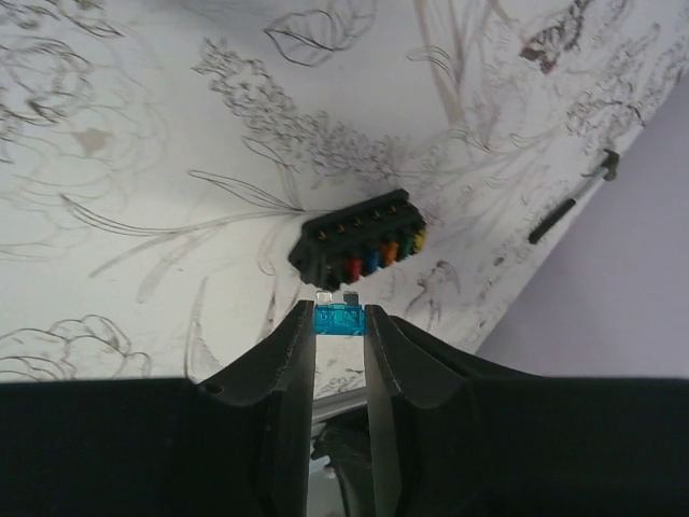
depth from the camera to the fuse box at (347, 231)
11.4 inches
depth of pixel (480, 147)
14.3 inches
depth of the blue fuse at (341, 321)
5.2 inches
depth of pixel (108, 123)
6.9 inches
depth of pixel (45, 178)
6.8 inches
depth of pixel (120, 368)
10.2 inches
